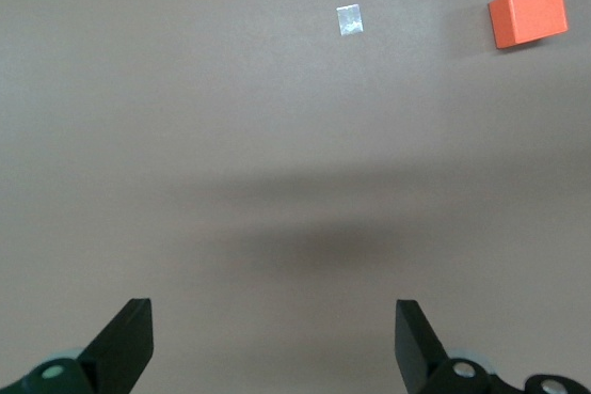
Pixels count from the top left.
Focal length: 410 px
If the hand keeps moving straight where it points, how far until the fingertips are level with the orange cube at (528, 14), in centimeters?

24.3 centimeters

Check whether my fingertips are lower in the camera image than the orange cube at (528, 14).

yes

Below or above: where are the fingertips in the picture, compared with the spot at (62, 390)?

above

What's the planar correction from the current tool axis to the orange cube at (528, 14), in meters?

0.227 meters right, 0.174 meters up

